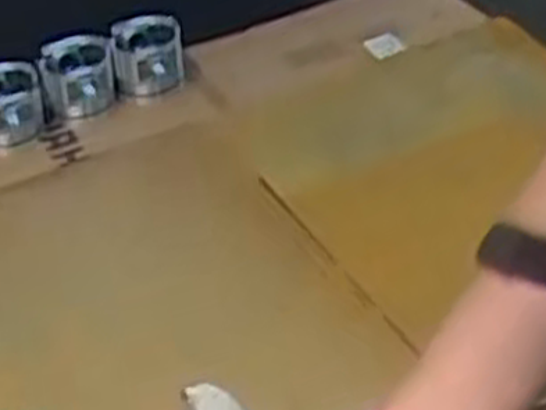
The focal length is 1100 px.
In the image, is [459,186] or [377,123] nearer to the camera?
[459,186]

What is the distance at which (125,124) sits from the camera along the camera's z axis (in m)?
1.672

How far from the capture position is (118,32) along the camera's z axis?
1.754 m

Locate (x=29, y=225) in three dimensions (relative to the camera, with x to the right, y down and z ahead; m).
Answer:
(-0.322, 0.027, 1.440)

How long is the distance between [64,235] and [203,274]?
310 mm

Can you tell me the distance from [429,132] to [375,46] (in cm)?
31.0

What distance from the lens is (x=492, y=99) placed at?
5.393 ft

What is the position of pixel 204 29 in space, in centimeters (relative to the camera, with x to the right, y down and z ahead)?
(-14.6, -37.4, 236.1)

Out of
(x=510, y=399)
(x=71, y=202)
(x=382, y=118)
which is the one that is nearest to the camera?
(x=510, y=399)

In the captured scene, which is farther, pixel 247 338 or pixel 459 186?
pixel 247 338

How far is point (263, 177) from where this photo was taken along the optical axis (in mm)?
1749

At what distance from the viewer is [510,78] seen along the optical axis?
1680mm

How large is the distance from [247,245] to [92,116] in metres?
0.330

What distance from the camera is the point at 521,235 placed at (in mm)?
522

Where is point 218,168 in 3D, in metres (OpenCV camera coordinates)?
(-0.085, -0.056, 1.717)

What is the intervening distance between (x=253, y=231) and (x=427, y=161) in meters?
0.348

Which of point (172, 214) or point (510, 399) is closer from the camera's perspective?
point (510, 399)

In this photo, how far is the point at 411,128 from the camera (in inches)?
62.71

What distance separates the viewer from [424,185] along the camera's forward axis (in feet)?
5.079

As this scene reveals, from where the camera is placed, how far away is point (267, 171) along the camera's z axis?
1766mm

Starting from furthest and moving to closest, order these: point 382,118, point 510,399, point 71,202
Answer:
1. point 382,118
2. point 71,202
3. point 510,399

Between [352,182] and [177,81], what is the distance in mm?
423

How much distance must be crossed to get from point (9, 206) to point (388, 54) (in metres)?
0.695
